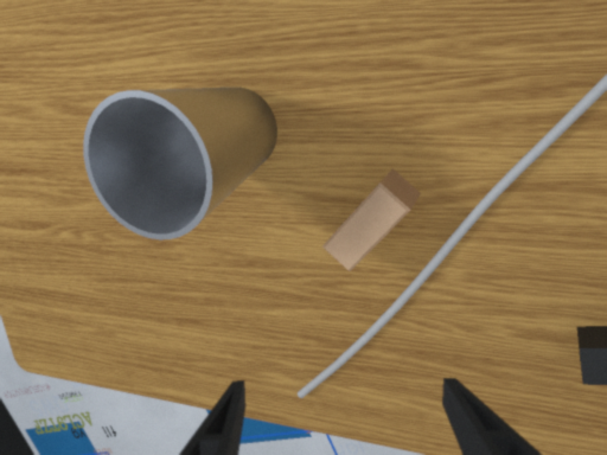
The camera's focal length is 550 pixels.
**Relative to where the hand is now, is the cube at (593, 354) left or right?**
right

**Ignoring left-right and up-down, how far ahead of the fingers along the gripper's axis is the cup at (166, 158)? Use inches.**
7.5 in

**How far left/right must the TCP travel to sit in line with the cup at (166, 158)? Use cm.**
8.8 cm left

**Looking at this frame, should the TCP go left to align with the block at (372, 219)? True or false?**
false

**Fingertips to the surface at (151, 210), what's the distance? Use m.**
0.182 m

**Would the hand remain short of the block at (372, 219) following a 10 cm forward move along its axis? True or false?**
true

